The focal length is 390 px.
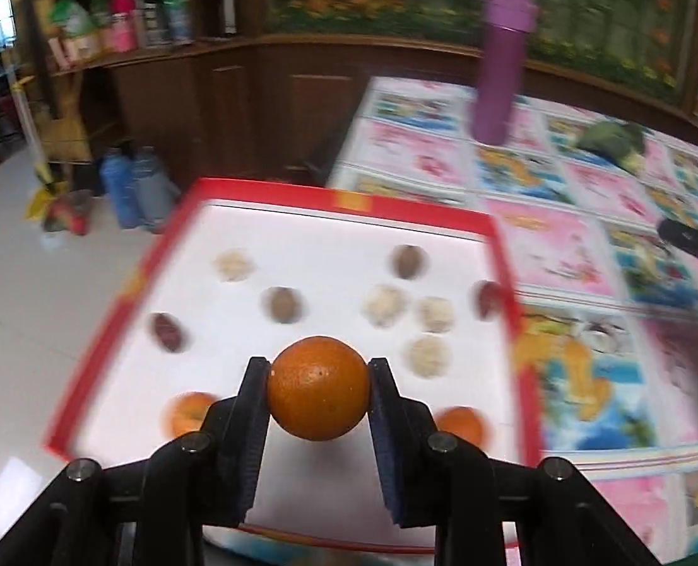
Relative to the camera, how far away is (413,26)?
45.57 inches

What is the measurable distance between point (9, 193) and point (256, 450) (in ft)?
9.690

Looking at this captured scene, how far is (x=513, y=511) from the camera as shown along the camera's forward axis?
65 mm

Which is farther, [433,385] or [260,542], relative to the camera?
[433,385]

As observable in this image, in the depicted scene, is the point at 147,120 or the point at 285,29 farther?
the point at 147,120

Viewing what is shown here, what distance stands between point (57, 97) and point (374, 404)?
7.015 ft

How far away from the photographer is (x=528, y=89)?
1.163 metres

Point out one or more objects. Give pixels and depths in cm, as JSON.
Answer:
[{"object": "red-rimmed white tray", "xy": [348, 204], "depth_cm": 32.6}, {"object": "round orange fruit", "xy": [317, 387], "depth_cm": 10.1}]

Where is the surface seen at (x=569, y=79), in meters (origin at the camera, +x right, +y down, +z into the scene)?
(0.809, -0.714, 1.093)

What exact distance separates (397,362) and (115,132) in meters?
2.130

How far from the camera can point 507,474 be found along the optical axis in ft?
0.236

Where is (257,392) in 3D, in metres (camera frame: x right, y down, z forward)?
(-0.024, 0.030, 0.099)

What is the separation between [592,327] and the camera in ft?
0.895

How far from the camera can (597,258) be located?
0.336 metres

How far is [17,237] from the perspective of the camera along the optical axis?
1516mm

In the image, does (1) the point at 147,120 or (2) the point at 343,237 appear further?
(1) the point at 147,120

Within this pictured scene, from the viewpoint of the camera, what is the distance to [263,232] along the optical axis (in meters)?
0.314

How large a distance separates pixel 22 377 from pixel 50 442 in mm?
1311
